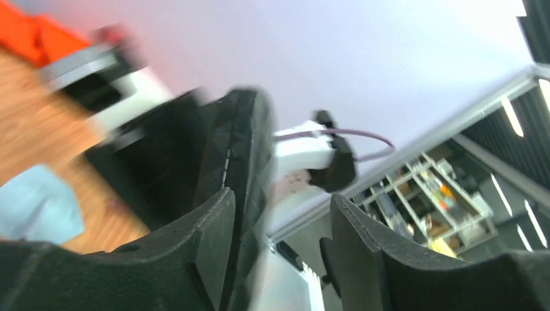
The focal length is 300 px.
Input: What's the camera depth reading for point (x=67, y=163)? No need to be exact. Write numbers in words.
Output: Fifty-four centimetres
Input: What's the camera depth reading for point (x=466, y=141)? No need to be exact. Write numbers in words.
Output: Four hundred sixty-one centimetres
Input: What's the camera depth reading for point (x=519, y=170)? No need to be exact. Write numbers in words.
Output: Three hundred ninety centimetres
Input: What's the camera depth reading for point (x=502, y=114)? No need to be exact. Write numbers in words.
Output: Three hundred sixty-six centimetres
